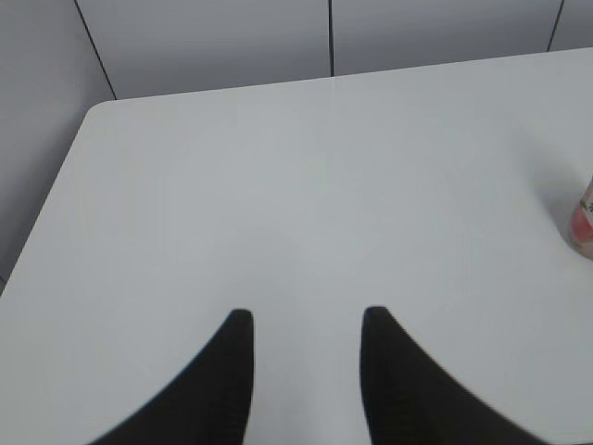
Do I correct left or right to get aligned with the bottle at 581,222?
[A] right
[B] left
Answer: [A]
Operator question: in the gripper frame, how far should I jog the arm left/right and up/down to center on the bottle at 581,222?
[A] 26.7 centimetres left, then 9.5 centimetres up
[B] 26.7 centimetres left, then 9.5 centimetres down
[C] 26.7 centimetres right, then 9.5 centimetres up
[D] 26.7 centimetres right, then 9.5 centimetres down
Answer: [D]
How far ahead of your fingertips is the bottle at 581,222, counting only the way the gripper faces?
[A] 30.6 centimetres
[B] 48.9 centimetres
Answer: [A]
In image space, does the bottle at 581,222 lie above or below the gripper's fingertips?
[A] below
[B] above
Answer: [B]
